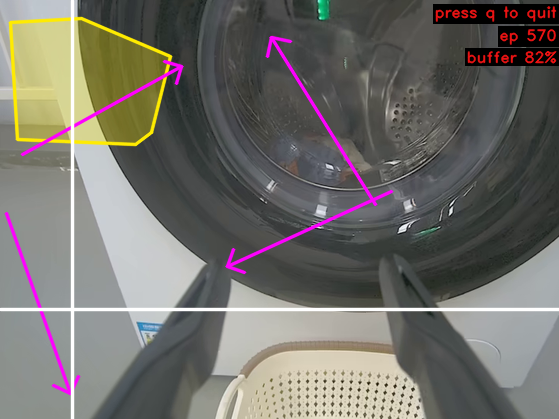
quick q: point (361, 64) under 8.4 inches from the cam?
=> nope
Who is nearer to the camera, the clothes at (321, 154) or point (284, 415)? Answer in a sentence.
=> Looking at the clothes at (321, 154) and point (284, 415), what sits nearer the lens is the clothes at (321, 154).
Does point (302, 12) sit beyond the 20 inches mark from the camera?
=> nope
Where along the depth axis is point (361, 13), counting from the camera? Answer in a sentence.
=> As far as I can tell, point (361, 13) is 12.3 inches from the camera.
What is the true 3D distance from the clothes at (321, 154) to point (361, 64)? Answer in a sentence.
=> The direct distance between the clothes at (321, 154) and point (361, 64) works out to 4.0 inches.
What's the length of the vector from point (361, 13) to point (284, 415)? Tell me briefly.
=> The distance separating point (361, 13) and point (284, 415) is roughly 19.8 inches.
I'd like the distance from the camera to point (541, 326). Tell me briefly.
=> In camera coordinates, point (541, 326) has a depth of 17.6 inches.
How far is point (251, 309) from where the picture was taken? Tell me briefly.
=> Point (251, 309) is at a depth of 19.3 inches.
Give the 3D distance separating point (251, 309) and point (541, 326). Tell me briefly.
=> The estimated distance from point (541, 326) to point (251, 309) is 14.7 inches.
